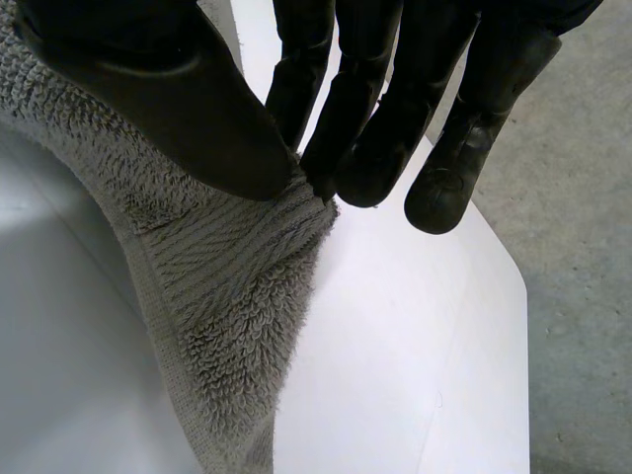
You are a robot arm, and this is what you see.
Between the surface at (628, 374) and the surface at (621, 175), the one lying at greater depth is the surface at (628, 374).
Seen from the camera, the surface at (439, 298) lies at a depth of 14 inches.
Relative to the surface at (379, 426), the surface at (598, 364) is further back by 16 inches.
For the surface at (565, 317) versus the surface at (545, 94), closer to the camera is the surface at (545, 94).
